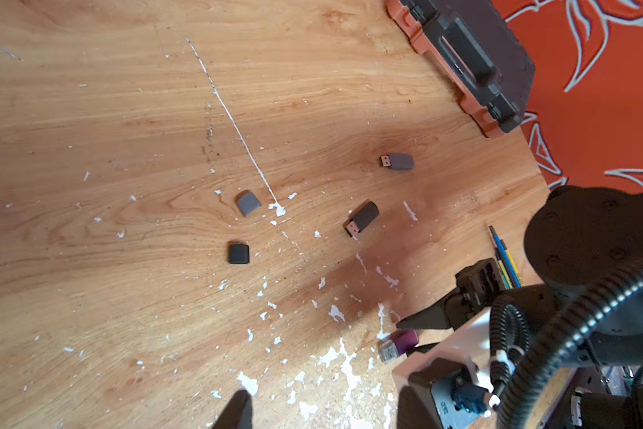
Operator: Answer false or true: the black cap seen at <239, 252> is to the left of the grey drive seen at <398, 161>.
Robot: true
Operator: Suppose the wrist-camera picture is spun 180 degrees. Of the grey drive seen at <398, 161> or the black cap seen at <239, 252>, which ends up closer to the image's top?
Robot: the black cap
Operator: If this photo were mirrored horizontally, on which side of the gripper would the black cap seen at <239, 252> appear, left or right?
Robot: right
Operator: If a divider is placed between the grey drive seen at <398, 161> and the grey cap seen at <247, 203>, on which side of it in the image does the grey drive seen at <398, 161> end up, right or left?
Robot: right
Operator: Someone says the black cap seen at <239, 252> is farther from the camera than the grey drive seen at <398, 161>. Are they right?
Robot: no
